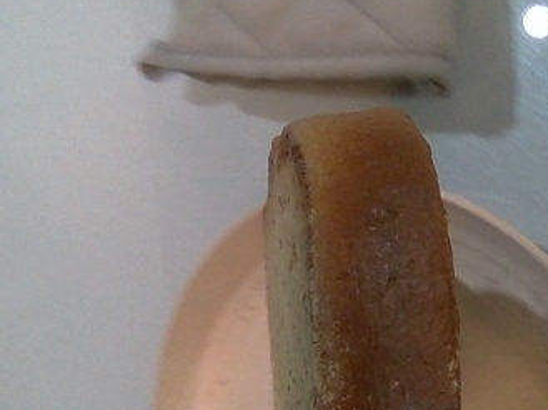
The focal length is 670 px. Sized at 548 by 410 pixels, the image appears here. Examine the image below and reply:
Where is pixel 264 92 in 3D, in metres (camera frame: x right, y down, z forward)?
(-0.004, -0.053, 0.326)

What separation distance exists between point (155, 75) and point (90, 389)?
193 mm

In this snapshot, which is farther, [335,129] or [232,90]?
[232,90]

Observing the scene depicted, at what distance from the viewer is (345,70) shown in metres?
0.248

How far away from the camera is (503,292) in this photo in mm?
222

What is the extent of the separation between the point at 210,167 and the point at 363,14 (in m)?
0.129

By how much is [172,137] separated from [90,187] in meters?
0.082

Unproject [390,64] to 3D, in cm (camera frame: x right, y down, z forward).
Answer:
(4.1, -4.9, 23.6)

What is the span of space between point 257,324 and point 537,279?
0.425ft

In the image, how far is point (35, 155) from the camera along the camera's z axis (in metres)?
0.469

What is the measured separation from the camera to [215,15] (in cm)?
29.4

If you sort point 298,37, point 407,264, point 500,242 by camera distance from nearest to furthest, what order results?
point 407,264 → point 500,242 → point 298,37

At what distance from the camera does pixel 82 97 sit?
0.433 metres

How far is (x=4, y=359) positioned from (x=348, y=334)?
46.7 centimetres

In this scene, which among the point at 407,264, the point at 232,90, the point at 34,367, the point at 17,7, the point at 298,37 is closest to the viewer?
the point at 407,264

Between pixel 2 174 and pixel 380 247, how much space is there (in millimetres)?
477

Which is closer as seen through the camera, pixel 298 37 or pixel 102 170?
pixel 298 37

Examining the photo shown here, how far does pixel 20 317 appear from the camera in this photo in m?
0.468

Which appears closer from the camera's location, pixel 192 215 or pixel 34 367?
pixel 192 215

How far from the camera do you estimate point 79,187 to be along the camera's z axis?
42.8cm

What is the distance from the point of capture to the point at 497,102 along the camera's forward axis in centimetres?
24.4

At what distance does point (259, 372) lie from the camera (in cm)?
29.2

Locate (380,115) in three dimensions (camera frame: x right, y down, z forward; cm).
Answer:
(1.4, -1.1, 8.8)
